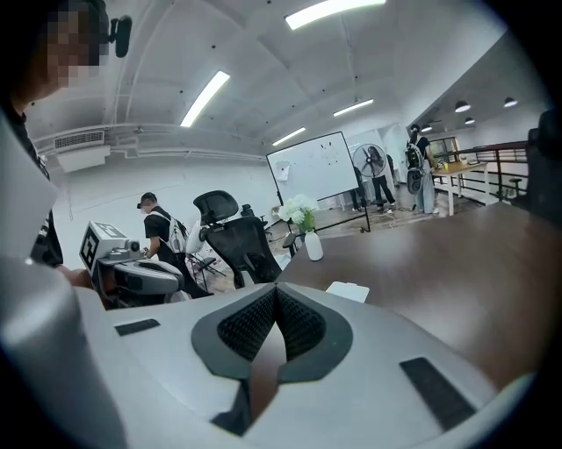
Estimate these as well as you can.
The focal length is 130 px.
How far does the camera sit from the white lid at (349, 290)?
0.265 metres
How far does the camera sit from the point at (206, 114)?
2.733 metres
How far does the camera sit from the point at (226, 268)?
2.623 metres
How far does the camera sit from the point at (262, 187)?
5.161 metres
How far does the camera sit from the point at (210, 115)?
2.818 metres
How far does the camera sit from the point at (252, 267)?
0.958 metres
